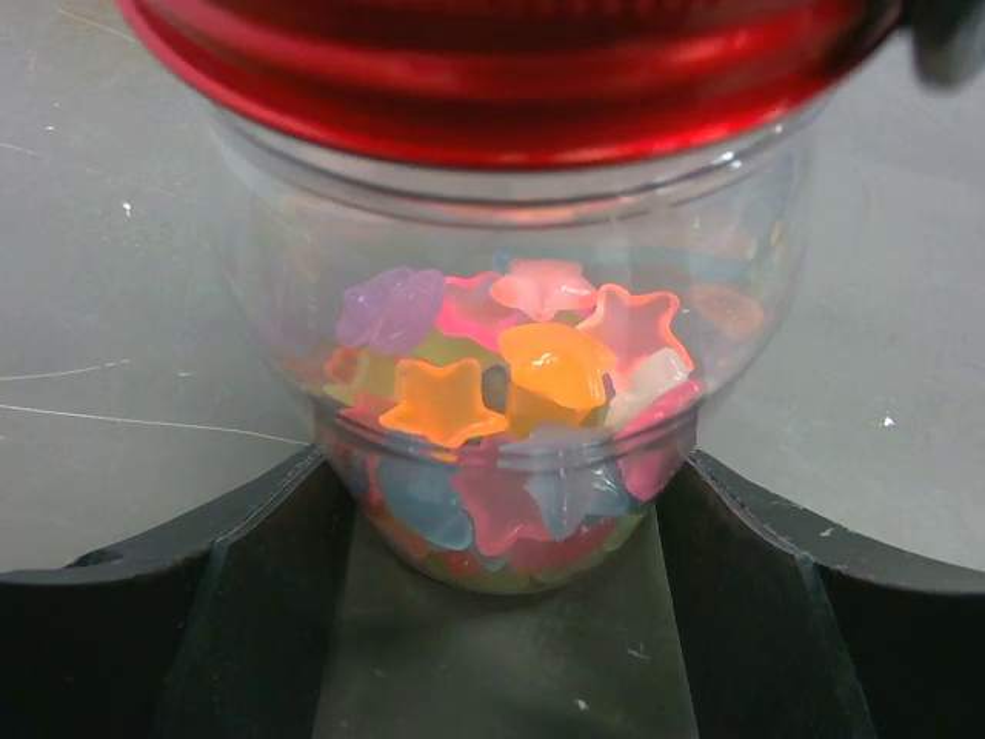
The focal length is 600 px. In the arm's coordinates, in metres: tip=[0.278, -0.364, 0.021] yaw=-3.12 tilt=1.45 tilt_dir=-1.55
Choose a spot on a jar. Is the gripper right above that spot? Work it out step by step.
Jar: at (428, 216)
Where the gripper would land: (504, 460)
Offset right in the image ≈ -0.025 m
Offset up in the image ≈ 0.083 m
Image right, in the arm's axes = (cos(yaw), sin(yaw)) = (cos(-3.12), sin(-3.12)) = (-1.000, -0.022)
Image up, in the arm's axes = (-sin(yaw), cos(yaw)) = (0.022, -1.000)
Move = offset right * image right + offset up * image up = -0.025 * (-1.000, -0.022) + 0.083 * (0.022, -1.000) = (0.027, -0.082) m
Goal = tip + move = (0.278, -0.364) + (0.027, -0.082) = (0.305, -0.446) m
Length of the move = sqrt(0.027^2 + (-0.082)^2) = 0.086 m
Lined up (within 0.02 m)? 0.086 >= 0.02, so no
